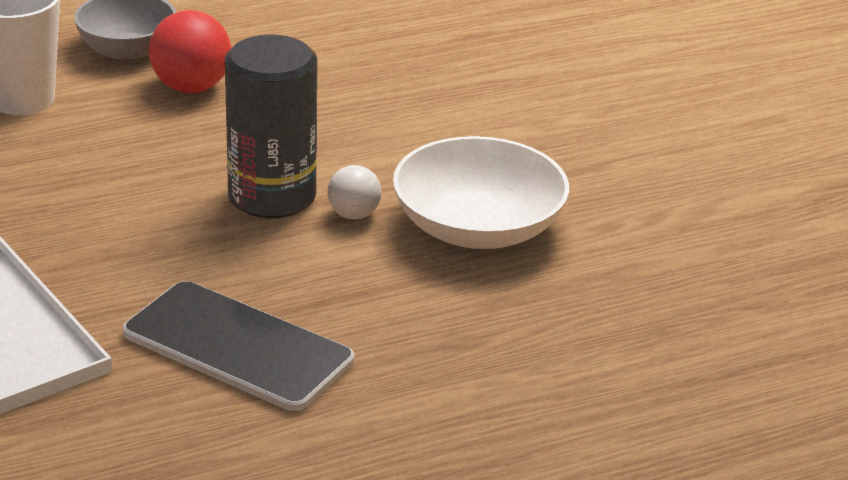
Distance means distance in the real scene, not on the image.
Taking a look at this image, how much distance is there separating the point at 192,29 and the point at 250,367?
1.225ft

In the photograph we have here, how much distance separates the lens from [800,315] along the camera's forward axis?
1275 mm

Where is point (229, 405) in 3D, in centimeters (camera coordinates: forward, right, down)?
(117.0, -12.4, 10.6)

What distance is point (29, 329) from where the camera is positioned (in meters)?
1.222

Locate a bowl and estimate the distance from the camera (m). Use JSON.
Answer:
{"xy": [480, 191], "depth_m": 1.382}

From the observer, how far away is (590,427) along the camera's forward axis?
45.90 inches

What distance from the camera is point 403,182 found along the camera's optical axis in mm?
1349

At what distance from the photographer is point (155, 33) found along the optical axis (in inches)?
57.88

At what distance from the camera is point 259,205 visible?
1339 mm

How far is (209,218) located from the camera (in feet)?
4.417

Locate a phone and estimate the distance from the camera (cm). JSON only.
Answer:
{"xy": [239, 345], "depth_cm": 120.8}

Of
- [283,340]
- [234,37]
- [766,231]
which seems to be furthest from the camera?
[234,37]

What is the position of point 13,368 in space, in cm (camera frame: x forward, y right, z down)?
(118.7, -26.6, 8.3)

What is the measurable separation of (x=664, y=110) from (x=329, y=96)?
276 millimetres

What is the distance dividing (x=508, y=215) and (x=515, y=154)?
5.3 centimetres

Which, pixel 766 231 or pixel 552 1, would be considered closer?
pixel 766 231

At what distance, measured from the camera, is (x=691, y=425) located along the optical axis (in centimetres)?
117.1

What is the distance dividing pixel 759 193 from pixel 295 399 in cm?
43.8

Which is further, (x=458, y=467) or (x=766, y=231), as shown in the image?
(x=766, y=231)
